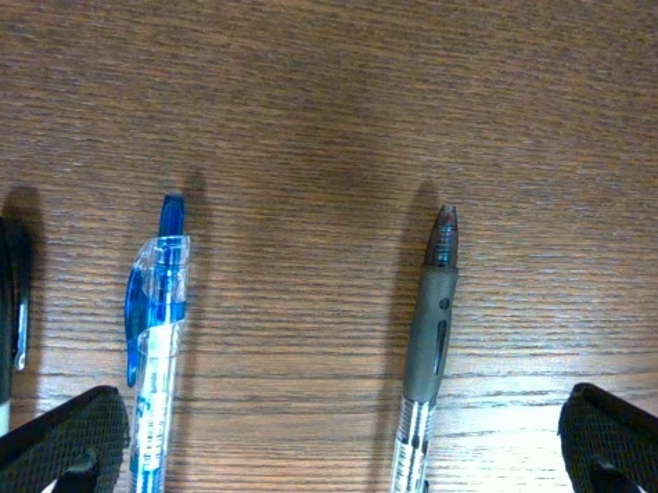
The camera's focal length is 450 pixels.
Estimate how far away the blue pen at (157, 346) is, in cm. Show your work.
Real span ≈ 1.4 cm
Edges: (126, 345), (179, 348)
Apparent span = √((179 - 126)² + (348 - 345)²) = 53 px
Depth = focal length × real span / apparent span = 450 × 1.4 / 53 = 11.9 cm
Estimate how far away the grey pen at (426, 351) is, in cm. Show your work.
Real span ≈ 1.1 cm
Edges: (407, 349), (446, 355)
Apparent span = √((446 - 407)² + (355 - 349)²) = 39 px
Depth = focal length × real span / apparent span = 450 × 1.1 / 39 = 12.7 cm
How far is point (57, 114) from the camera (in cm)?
11.6
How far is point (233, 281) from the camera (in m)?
0.13
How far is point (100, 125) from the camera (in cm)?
11.7
